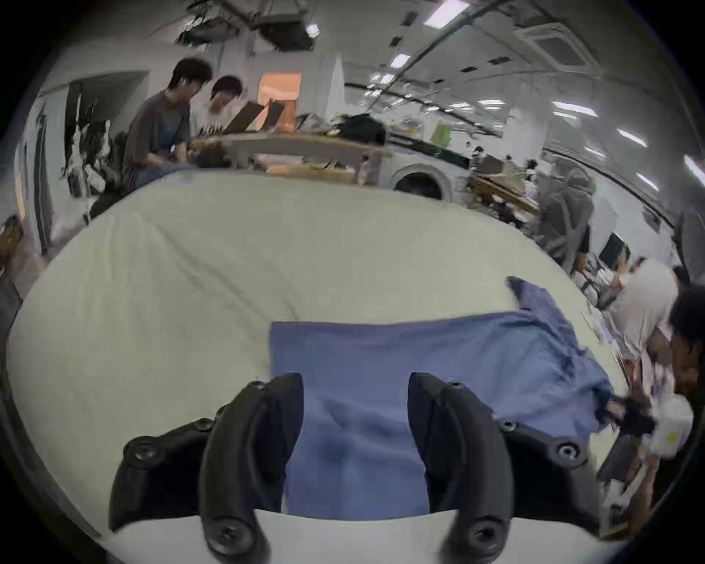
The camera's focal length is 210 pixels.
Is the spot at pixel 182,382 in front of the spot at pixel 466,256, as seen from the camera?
Yes.
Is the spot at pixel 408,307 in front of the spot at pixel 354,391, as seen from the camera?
No.
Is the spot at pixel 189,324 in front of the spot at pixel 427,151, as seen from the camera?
Yes.
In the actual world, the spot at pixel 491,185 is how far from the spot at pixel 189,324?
Around 160.7 centimeters.
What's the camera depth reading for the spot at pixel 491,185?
Around 110.5 centimeters.
